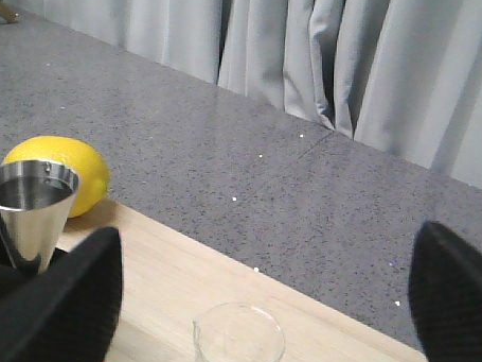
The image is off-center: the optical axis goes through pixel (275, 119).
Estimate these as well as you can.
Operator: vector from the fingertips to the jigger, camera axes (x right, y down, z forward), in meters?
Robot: (-0.131, 0.009, 0.159)
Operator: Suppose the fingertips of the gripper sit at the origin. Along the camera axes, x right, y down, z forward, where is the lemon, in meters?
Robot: (-0.159, -0.006, 0.290)
